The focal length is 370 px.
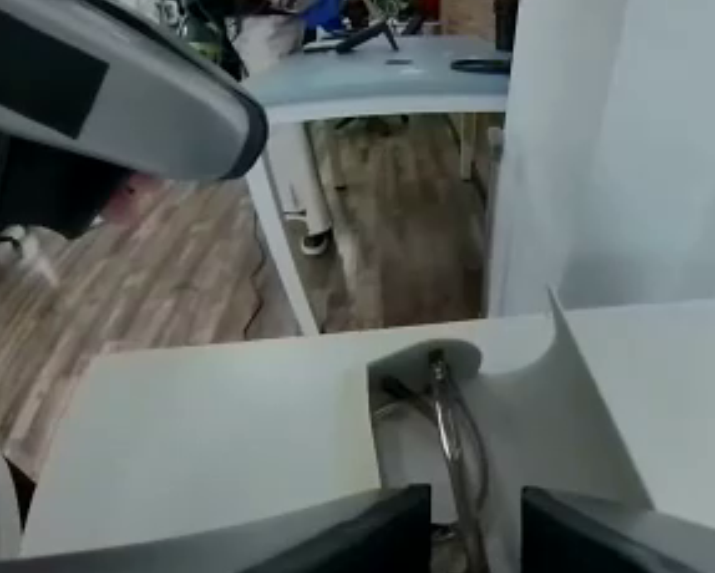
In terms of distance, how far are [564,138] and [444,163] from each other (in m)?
1.790

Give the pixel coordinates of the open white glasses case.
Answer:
(571, 409)

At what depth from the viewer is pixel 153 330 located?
152.8 cm

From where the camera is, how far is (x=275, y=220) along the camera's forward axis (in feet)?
3.126

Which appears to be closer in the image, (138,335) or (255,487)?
(255,487)

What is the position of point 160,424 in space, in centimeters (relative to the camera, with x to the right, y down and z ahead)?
(-9.6, 6.3, 17.6)

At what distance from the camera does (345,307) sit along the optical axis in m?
1.359

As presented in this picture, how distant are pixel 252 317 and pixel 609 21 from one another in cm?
140.2

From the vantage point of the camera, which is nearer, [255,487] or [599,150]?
[255,487]

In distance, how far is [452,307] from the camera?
49.57 inches

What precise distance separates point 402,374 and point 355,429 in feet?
0.112

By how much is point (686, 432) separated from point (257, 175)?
91.2 cm

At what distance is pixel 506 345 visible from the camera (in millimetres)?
176

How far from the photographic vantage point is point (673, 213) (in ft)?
1.201

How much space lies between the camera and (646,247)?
409 mm

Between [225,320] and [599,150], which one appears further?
[225,320]

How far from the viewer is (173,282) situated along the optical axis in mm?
1742

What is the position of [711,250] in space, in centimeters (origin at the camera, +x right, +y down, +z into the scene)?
(45.3, -5.5, 34.7)
